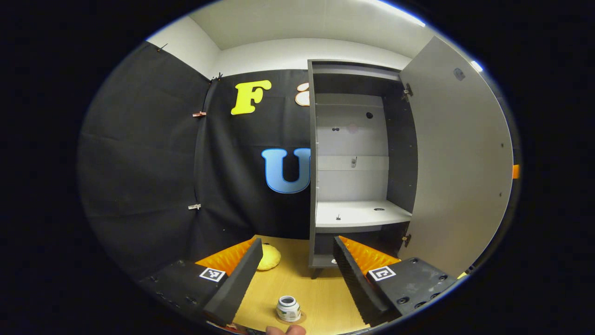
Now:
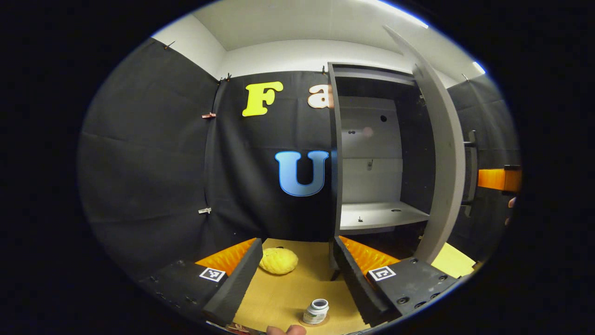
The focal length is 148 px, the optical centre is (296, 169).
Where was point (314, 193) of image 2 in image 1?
[300, 190]
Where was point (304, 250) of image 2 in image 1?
[284, 247]
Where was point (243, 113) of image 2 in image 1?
[232, 112]
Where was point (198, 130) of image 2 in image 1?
[188, 128]
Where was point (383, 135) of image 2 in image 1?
[368, 132]
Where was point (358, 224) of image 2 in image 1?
[336, 222]
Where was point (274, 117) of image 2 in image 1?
[262, 115]
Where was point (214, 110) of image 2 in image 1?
[204, 109]
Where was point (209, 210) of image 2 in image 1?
[198, 206]
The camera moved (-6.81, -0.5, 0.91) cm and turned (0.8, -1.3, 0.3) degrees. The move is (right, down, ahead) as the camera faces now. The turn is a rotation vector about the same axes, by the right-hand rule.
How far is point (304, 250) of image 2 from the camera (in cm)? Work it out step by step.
Same point in image 1: (284, 247)
Lens distortion: too large to triangulate
Depth by eye ≈ 76.5 cm
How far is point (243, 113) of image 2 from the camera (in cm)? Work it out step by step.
Same point in image 1: (232, 112)
Lens distortion: too large to triangulate
Depth by eye ≈ 95.3 cm
